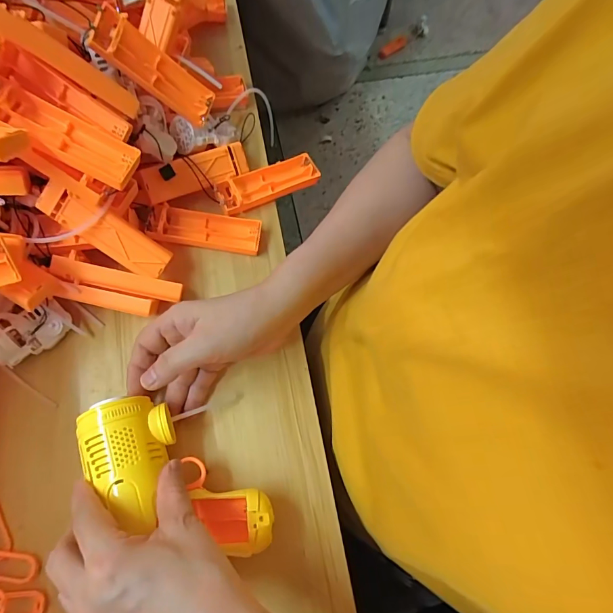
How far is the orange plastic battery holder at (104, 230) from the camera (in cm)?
32.5
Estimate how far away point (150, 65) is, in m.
0.33
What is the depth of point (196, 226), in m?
0.37
